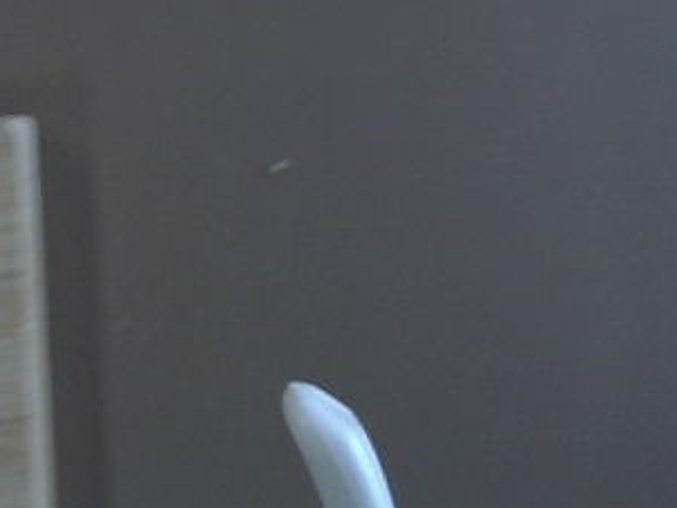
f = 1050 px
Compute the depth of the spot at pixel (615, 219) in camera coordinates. Roughly 25.9 centimetres from the viewpoint.
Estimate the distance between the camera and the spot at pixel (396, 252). 25.2 centimetres from the camera.
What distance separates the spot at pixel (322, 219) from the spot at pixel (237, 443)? roughly 5.7 centimetres
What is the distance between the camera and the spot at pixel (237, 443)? Maybe 25.3 centimetres.
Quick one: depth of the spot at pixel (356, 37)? I'd say 24.4 centimetres.
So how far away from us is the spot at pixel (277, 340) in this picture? I'd say 25.1 centimetres.
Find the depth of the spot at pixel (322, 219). Approximately 24.9 centimetres.
